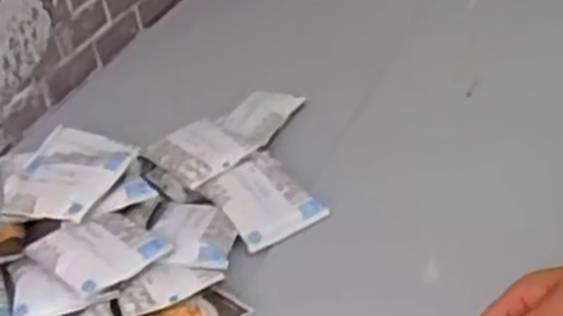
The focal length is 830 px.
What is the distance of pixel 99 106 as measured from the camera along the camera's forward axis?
4.109 ft

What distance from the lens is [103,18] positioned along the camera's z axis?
1.29 metres

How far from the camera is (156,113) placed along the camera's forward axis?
1.29 meters

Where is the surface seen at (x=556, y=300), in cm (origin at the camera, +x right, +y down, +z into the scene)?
(15.5, 8.1, 45.2)

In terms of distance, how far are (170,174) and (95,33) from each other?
0.36 m

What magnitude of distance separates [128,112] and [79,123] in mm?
79

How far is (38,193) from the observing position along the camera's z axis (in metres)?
0.95

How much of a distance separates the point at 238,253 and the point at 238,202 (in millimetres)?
71

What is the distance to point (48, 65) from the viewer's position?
119.2 cm

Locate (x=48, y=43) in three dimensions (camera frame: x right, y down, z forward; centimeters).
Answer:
(-30.7, -15.3, 118.6)

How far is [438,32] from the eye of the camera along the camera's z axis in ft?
4.23

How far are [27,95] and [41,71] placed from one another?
1.73 inches

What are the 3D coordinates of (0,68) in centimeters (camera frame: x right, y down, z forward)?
(-34.6, -11.1, 111.6)

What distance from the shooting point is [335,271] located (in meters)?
0.86

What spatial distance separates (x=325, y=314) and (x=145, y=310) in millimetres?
171

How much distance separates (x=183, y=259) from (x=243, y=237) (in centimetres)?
8.1

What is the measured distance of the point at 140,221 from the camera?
3.055 feet

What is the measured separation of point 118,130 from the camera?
4.103 ft
